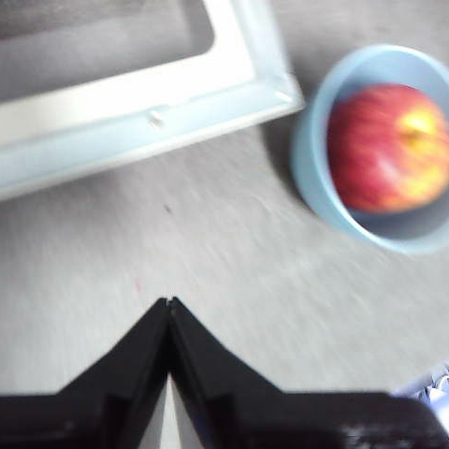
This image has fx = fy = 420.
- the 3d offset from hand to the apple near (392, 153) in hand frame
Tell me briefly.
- It's 4.9 inches right, 1.0 inches up and 5.1 inches forward.
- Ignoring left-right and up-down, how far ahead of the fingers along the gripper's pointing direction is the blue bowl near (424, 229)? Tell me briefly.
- Roughly 5.2 inches ahead of the tips.
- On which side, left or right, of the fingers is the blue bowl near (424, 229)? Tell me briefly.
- Right, no doubt.
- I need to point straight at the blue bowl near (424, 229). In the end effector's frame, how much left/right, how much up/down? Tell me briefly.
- The gripper should go 6.0 inches right and 0.8 inches down.
